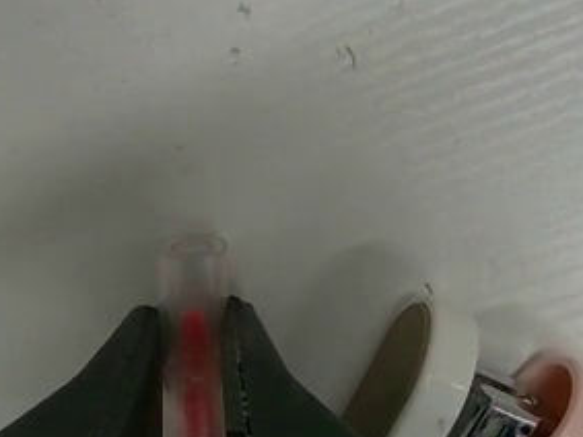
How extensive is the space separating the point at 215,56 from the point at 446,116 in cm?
4.1

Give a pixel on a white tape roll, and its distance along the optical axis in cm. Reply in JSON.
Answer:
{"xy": [386, 339], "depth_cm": 15.1}

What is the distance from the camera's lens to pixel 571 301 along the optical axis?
15.1cm

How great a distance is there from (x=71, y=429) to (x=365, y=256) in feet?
0.244

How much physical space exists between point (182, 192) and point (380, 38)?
4.4 cm

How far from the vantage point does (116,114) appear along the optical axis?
0.142m

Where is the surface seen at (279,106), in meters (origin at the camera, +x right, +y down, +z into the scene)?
(-0.002, -0.019, 0.141)

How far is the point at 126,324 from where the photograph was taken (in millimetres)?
128

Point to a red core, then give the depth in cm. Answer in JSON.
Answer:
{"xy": [196, 382], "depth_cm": 14.7}

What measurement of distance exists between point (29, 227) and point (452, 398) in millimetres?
80

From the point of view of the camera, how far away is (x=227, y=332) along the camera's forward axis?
0.127m

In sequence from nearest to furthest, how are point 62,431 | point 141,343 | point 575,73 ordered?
point 62,431 → point 141,343 → point 575,73

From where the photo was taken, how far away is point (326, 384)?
6.12 inches

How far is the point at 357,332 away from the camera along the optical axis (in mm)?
153

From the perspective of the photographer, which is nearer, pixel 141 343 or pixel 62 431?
pixel 62 431

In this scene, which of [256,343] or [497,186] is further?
[497,186]

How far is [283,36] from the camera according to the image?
0.453ft

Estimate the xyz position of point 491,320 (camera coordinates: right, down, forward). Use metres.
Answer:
(0.036, 0.019, 0.152)

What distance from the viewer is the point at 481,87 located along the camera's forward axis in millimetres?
141
